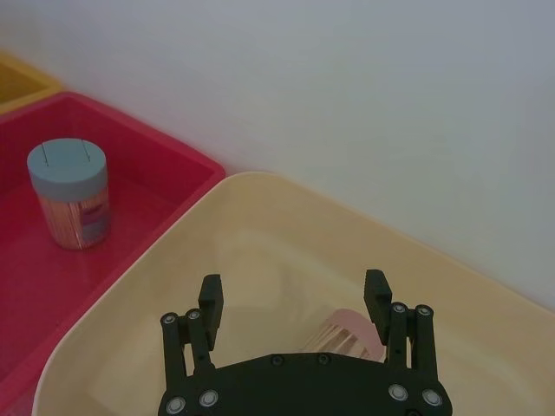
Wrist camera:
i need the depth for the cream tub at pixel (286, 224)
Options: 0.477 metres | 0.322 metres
0.322 metres

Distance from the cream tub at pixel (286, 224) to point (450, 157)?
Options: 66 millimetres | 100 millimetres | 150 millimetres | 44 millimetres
150 millimetres

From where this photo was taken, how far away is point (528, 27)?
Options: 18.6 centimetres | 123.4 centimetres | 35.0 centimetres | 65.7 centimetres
18.6 centimetres

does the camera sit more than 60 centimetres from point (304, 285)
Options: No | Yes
No

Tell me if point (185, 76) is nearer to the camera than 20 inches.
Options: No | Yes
Yes

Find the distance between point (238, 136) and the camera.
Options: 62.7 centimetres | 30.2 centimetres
30.2 centimetres

